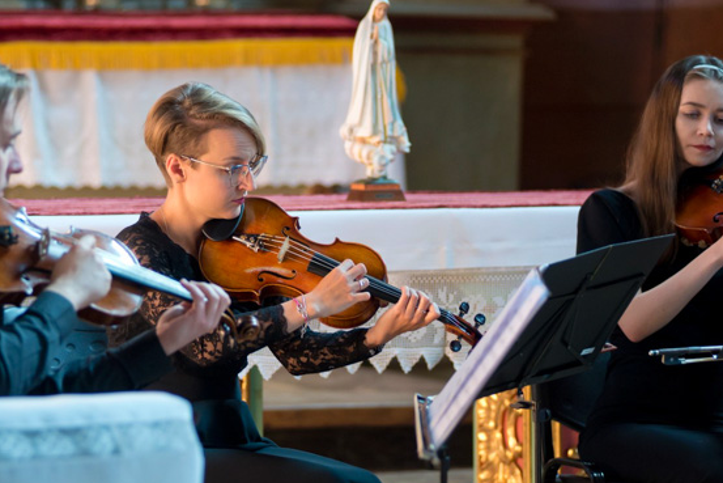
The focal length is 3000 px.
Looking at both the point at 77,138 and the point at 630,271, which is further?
the point at 77,138

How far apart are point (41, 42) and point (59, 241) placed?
587 centimetres

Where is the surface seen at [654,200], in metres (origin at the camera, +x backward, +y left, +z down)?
(-6.56, -0.64, -0.09)

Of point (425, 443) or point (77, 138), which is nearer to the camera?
point (425, 443)

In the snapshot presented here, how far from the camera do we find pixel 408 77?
1363 centimetres

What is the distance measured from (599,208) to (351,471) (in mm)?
1267

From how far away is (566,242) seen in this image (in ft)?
26.1

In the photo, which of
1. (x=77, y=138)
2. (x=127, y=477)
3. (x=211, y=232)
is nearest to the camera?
(x=127, y=477)

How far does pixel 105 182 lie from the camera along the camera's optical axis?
10.7 meters

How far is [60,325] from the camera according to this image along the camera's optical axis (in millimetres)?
4331

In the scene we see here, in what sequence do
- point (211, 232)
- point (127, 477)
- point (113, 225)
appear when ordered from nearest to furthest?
1. point (127, 477)
2. point (211, 232)
3. point (113, 225)

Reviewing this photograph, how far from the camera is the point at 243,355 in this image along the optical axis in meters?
5.62

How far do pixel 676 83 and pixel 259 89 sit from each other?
4.33 m

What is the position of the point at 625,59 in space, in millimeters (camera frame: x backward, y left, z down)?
(-15330, -1351, -929)

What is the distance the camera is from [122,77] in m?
10.7

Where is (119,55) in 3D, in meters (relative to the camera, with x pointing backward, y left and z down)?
(-10.61, 0.86, -0.66)

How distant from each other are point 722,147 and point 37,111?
4.33 m

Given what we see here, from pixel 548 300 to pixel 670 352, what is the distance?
2.28 ft

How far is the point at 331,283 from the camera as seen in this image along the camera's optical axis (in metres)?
5.72

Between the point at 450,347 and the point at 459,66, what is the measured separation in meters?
7.57

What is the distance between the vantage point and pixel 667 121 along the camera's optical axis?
665 centimetres

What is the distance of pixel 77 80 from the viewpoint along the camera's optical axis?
10630 mm

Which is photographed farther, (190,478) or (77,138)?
(77,138)
